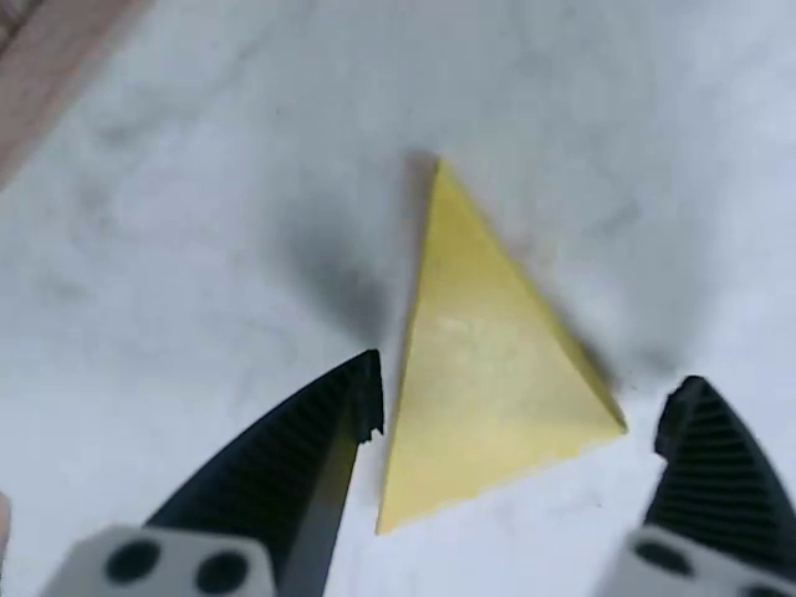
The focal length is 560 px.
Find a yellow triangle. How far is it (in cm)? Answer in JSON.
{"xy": [493, 373], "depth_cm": 13.4}
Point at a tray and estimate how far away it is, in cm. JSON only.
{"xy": [39, 64], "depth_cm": 11.3}
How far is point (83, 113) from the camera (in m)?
0.12
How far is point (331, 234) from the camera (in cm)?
12.7
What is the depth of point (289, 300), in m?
0.14
